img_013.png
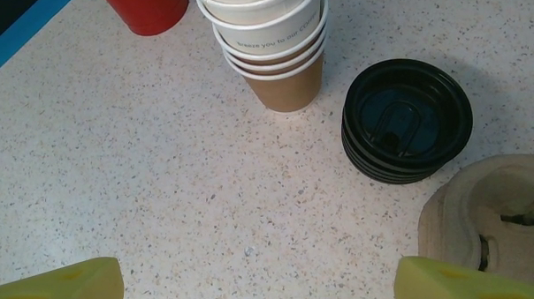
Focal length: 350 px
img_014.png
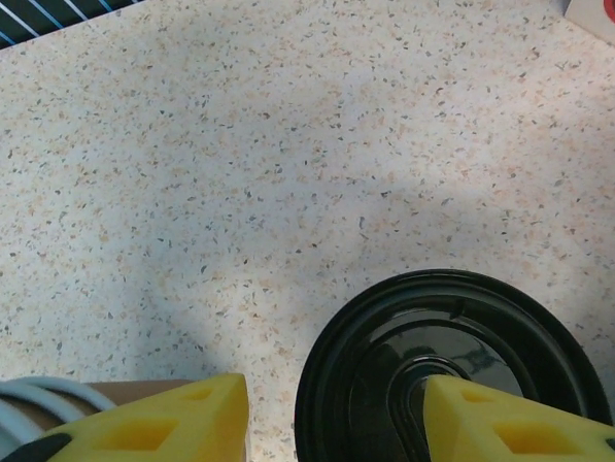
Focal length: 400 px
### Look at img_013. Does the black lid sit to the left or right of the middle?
right

